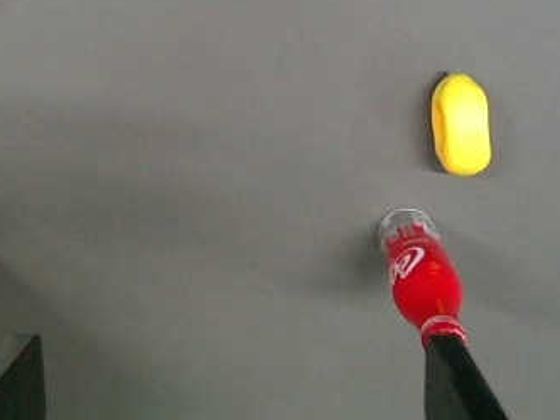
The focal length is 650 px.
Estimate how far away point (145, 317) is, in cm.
62.3
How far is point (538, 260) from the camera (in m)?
0.60
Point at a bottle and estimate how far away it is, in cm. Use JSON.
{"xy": [425, 287], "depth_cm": 46.6}
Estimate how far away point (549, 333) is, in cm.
61.6
